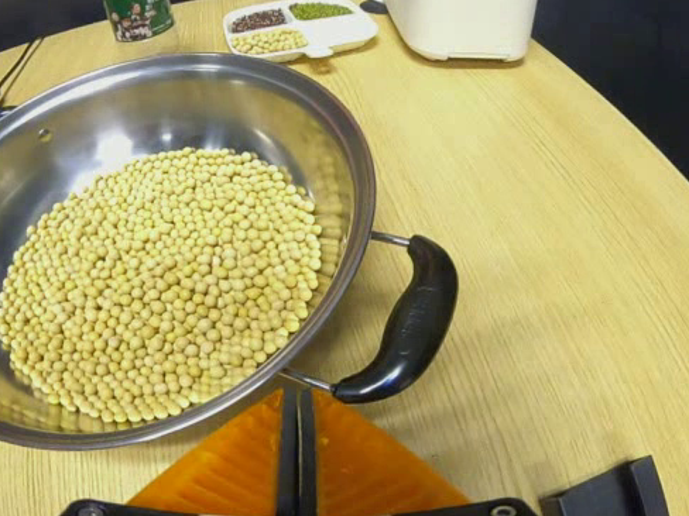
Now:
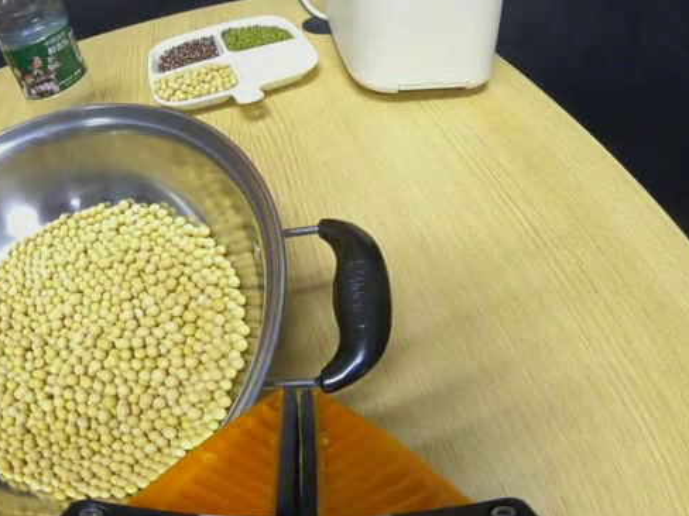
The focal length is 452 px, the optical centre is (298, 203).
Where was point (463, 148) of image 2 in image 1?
[503, 106]
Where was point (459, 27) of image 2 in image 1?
[502, 9]
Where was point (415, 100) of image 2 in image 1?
[462, 68]
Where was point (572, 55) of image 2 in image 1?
[603, 54]
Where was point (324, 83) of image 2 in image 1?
[381, 50]
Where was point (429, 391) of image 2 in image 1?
[479, 282]
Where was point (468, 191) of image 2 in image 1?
[507, 136]
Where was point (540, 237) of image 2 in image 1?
[568, 175]
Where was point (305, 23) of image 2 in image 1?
[363, 4]
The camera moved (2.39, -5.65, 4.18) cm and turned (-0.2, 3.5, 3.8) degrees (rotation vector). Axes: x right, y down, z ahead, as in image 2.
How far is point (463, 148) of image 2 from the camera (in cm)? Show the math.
Match in image 1: (503, 106)
Lens distortion: too large to triangulate
Estimated depth ≈ 29.6 cm
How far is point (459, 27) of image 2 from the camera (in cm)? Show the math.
Match in image 1: (502, 9)
Lens distortion: too large to triangulate
Estimated depth ≈ 28.5 cm
